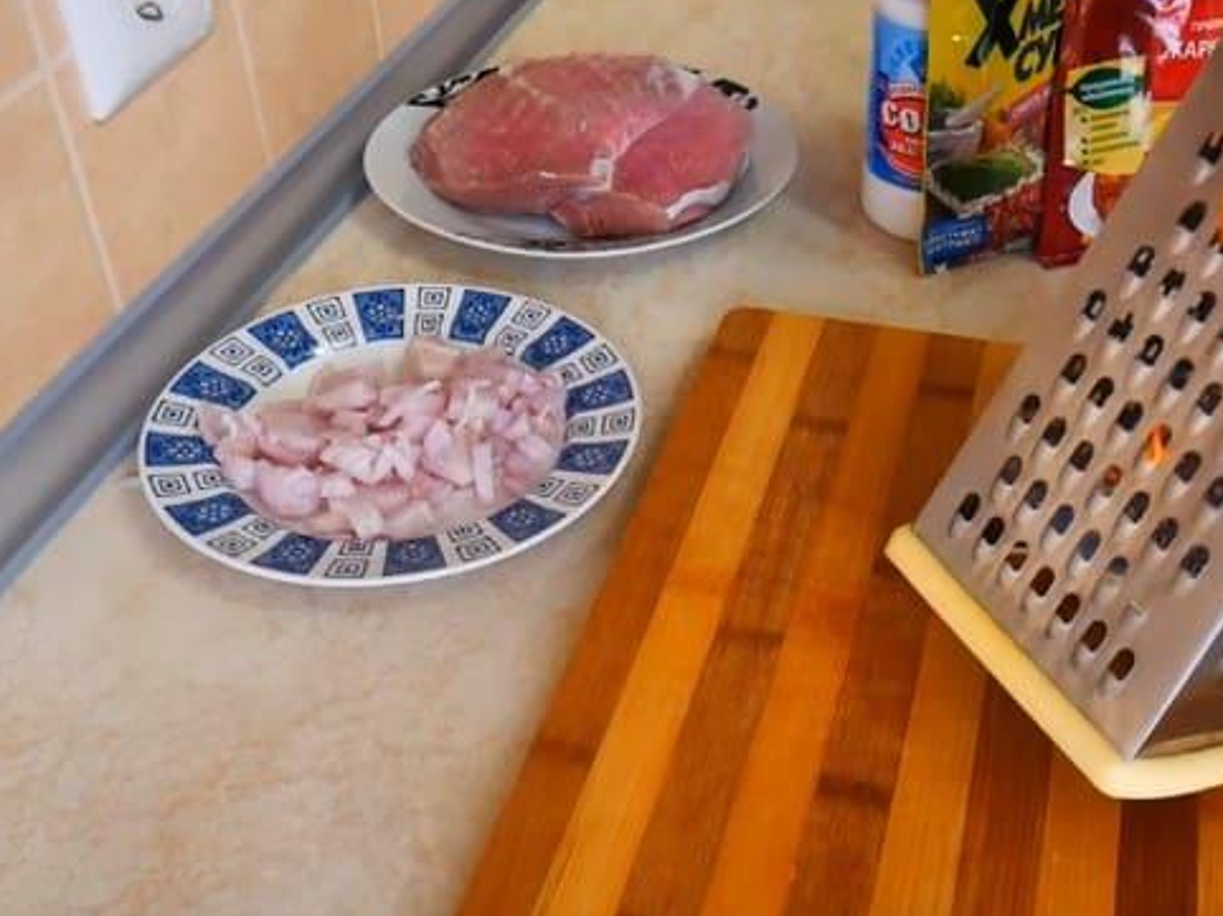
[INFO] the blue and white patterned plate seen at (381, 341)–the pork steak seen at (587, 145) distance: 5 inches.
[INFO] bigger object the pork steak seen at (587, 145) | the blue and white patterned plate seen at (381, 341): The blue and white patterned plate.
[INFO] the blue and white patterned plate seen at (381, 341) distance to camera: 38 inches.
